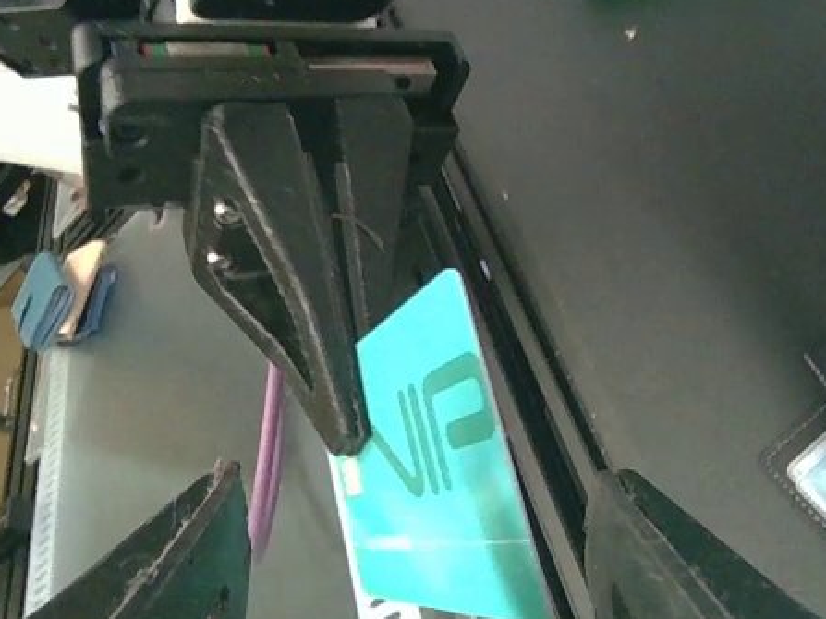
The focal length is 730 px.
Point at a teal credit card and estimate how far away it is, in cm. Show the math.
Position in the image: (431, 492)
Edges: (384, 321), (461, 613)
Size in the image = √((461 − 384)² + (613 − 321)²) = 302 px
True size ≈ 5.3 cm
Distance = focal length × true size ÷ size in the image = 730 × 5.3 ÷ 302 = 12.8 cm
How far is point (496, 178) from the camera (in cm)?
43.7
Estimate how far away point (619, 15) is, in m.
0.419
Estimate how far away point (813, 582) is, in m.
0.249
